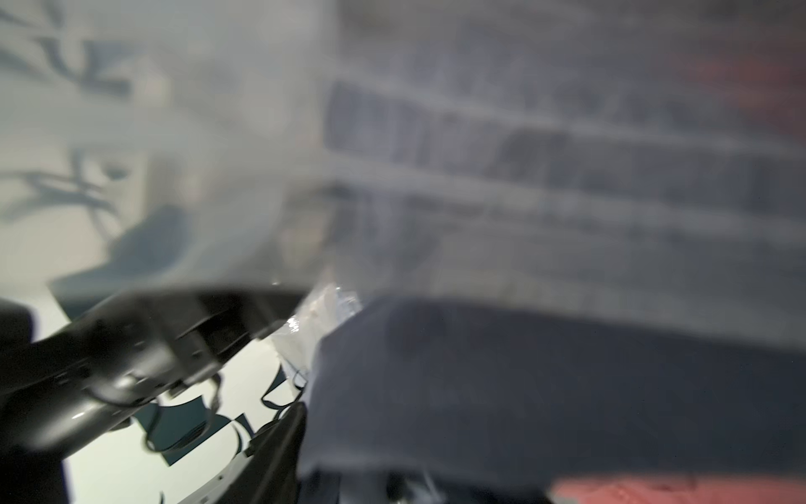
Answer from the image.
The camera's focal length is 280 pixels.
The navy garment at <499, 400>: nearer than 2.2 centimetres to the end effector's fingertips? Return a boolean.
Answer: false
